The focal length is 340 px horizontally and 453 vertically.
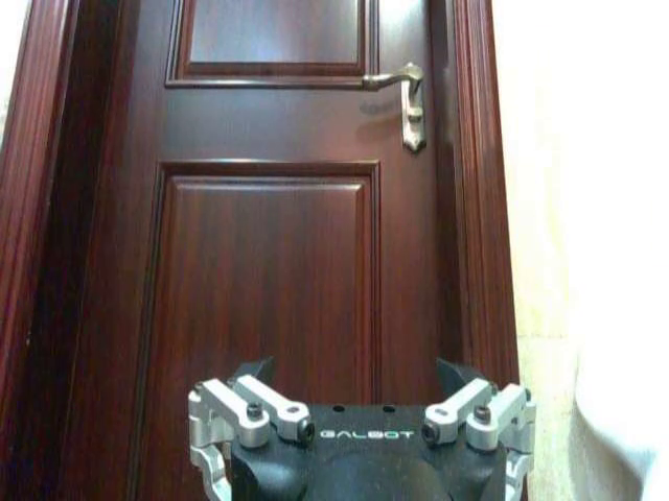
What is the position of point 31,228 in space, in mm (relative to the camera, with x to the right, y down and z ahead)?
(-490, -31, 538)

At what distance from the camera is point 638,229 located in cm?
55.7

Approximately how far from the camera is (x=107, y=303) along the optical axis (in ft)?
2.066

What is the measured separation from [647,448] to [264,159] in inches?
28.31

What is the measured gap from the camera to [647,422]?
0.507 meters

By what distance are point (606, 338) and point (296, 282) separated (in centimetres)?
51.1

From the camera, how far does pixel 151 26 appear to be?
28.72 inches

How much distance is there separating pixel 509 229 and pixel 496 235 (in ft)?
0.123

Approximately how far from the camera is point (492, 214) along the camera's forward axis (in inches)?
21.32

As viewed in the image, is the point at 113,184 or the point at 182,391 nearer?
the point at 182,391

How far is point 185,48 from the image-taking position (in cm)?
72.1

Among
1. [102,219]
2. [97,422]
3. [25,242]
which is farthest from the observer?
[102,219]

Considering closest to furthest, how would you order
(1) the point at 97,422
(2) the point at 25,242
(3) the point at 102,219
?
(2) the point at 25,242, (1) the point at 97,422, (3) the point at 102,219

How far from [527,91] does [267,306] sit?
54.6 cm

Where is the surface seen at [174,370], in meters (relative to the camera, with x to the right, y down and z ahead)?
(-0.302, 0.157, 0.615)

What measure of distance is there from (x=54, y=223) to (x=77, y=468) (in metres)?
0.316

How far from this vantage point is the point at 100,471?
1.923ft

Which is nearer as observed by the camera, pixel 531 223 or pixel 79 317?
pixel 531 223

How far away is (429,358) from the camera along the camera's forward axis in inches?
24.22

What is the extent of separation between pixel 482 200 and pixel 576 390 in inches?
10.10

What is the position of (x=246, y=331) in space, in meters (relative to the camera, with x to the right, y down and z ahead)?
(-0.174, 0.107, 0.627)

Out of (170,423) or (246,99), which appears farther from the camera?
(246,99)

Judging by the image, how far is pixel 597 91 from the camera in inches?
23.53
